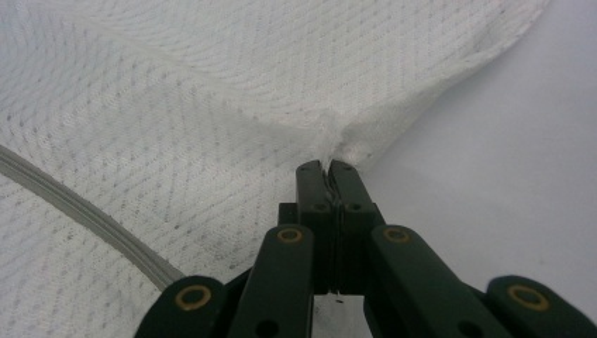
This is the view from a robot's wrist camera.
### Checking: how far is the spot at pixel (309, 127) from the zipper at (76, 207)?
Close to 99 millimetres.

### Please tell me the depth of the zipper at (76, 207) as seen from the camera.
Roughly 123 millimetres from the viewpoint.

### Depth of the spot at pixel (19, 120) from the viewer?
141 millimetres.

